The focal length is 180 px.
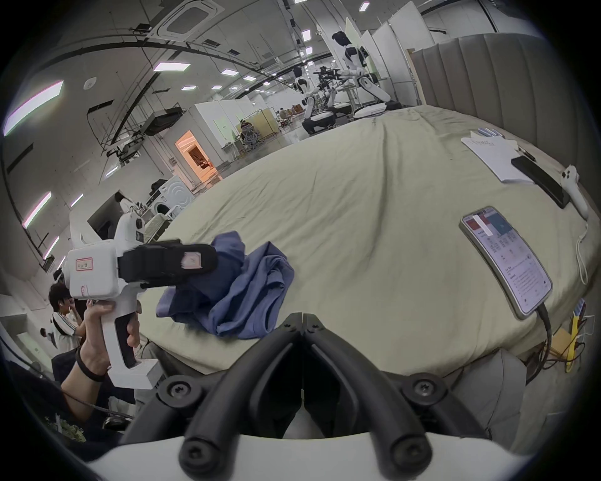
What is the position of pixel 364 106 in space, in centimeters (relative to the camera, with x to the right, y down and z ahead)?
(89.0, -186.0, 191.8)

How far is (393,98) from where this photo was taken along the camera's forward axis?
2.881 metres

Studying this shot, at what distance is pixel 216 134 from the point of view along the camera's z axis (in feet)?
19.774

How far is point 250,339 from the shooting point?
0.640ft

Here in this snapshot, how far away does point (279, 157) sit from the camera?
2.781ft

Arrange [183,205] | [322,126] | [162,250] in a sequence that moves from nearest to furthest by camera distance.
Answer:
1. [162,250]
2. [183,205]
3. [322,126]

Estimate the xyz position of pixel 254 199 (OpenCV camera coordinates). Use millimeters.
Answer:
(-146, -132, 544)

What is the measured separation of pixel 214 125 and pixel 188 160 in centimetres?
196.6

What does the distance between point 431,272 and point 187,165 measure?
8948 millimetres

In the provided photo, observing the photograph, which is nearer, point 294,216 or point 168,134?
point 294,216

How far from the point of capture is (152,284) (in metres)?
0.141

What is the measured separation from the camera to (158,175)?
5.811 meters

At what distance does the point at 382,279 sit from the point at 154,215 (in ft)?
11.627

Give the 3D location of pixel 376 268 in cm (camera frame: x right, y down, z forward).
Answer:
(8.9, 3.3, 19.7)

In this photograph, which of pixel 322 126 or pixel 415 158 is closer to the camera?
pixel 415 158

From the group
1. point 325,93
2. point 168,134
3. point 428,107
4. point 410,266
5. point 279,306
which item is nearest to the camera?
point 410,266

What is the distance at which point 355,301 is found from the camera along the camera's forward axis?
7.10 inches

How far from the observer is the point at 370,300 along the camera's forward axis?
173 mm

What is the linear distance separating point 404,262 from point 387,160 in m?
0.294

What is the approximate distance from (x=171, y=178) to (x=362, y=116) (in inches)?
123.82

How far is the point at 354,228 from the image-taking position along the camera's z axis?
10.19 inches

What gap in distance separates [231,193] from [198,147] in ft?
25.824

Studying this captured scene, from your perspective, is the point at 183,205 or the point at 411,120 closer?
the point at 411,120
